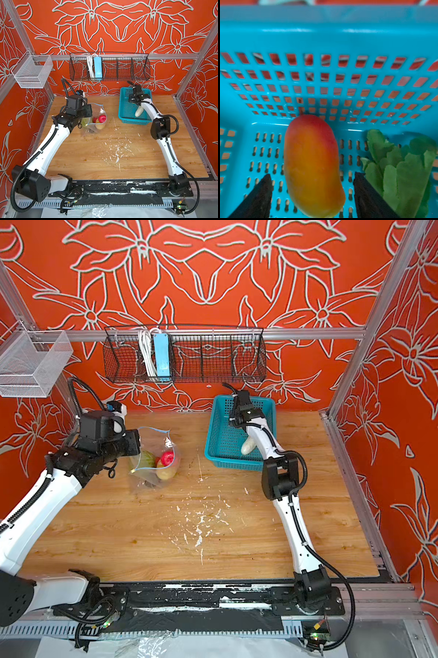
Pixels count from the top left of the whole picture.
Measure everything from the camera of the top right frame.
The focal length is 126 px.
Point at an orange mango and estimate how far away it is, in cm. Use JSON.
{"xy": [311, 164], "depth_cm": 9.5}
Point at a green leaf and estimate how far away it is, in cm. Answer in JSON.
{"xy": [398, 169], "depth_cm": 11.5}
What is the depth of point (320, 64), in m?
0.079
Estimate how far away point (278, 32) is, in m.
0.065
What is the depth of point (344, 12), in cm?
6.5
